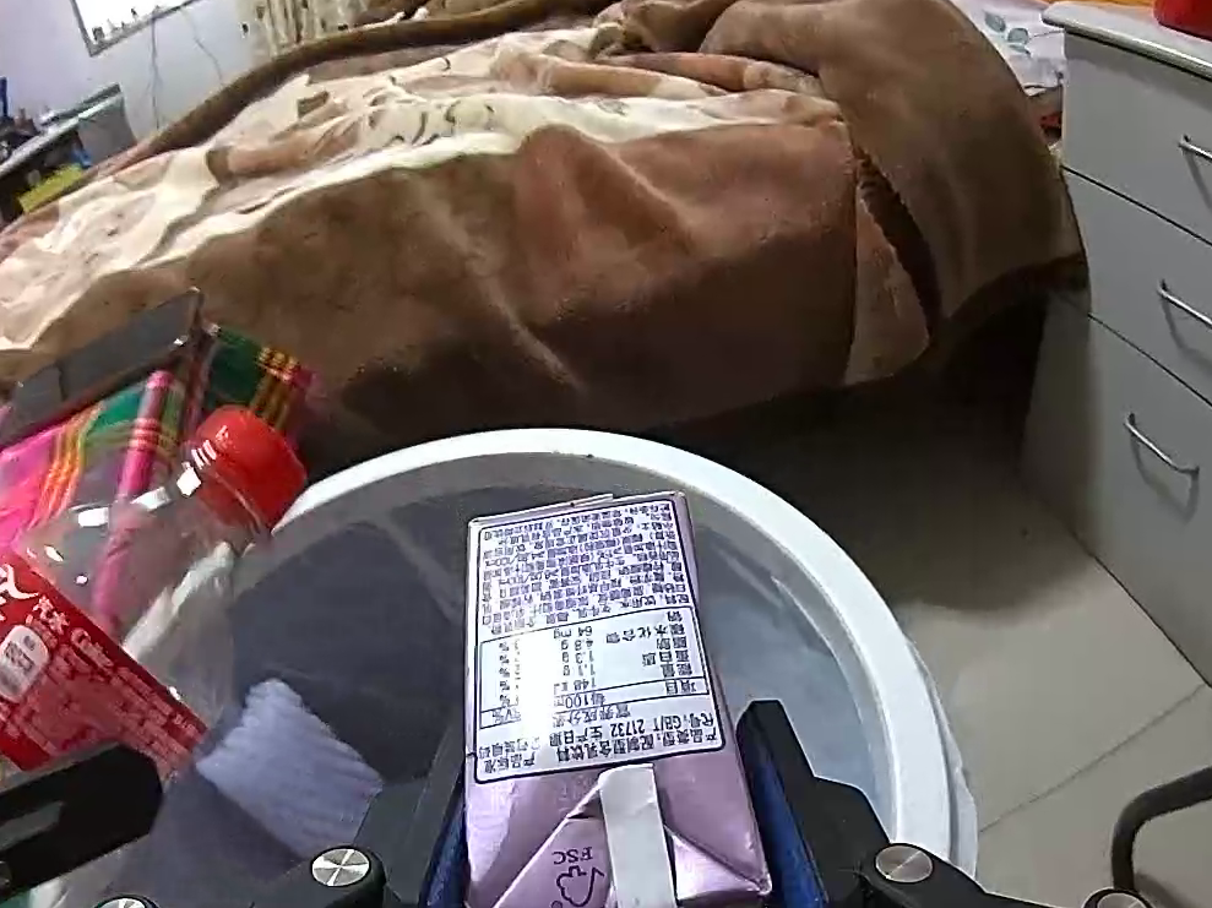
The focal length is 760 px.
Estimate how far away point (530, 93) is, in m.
0.842
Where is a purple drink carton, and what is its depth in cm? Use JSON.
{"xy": [610, 827], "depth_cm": 8.7}
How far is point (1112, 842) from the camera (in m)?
0.498
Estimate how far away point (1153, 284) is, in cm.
50.6
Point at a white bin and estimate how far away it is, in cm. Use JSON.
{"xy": [794, 623], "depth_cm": 19.1}
